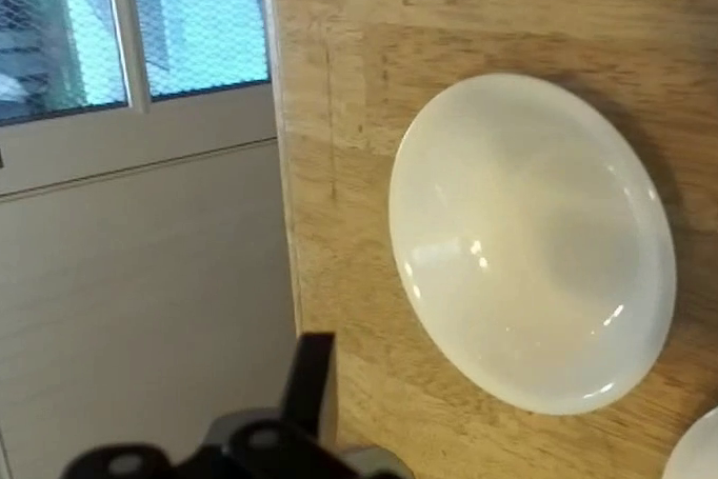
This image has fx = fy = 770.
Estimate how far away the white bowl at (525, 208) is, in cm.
28.8
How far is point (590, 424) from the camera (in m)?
0.341
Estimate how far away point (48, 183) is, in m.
1.294
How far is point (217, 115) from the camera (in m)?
1.460
